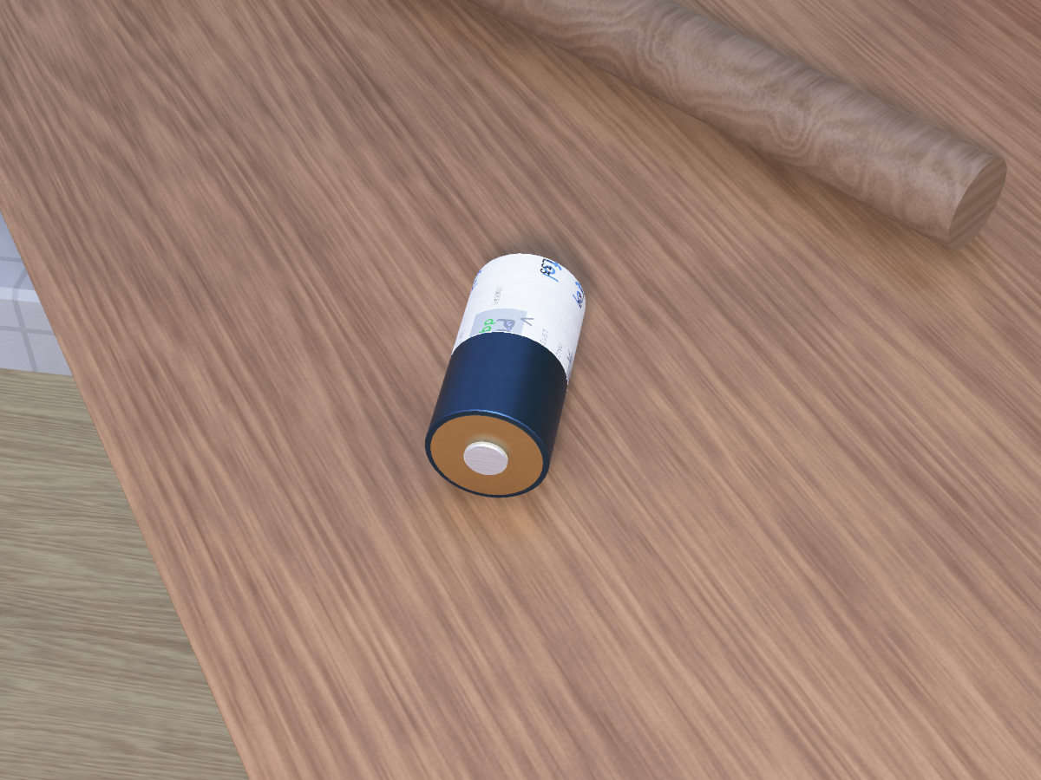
Query: The battery at <507, 377> — depth? I need it in mm.
Result: Around 323 mm
Query: Less than 500 mm from the camera: is that where the spot at <489, 457> is? Return a boolean.
Result: True
Query: whether the spot at <460, 397> is farther from the viewer than the spot at <581, 45>
Return a boolean.
Result: False
